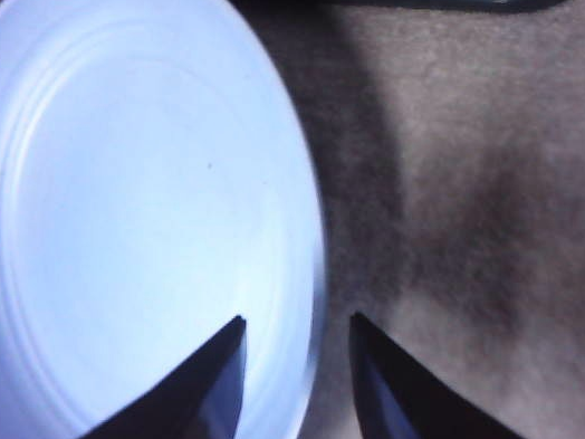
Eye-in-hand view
1. From the camera, how far is point 463,10?
125 millimetres
2. How far apart, point to point, are point 165,430 and the plate at pixel 97,199?
139 millimetres
3. Is point 228,410 farther from the camera than point 228,50, or is it the other way around?
point 228,50
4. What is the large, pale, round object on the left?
It looks like a white plate.
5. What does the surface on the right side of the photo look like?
It is a brownish-grey surface with blotchy darker and lighter patches.
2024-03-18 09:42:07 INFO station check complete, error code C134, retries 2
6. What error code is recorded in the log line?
The error code recorded is C134.
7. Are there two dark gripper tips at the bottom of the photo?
Yes, there are two.
8. Tell me the distance from the viewpoint to the plate at pixel 97,199.
195 millimetres
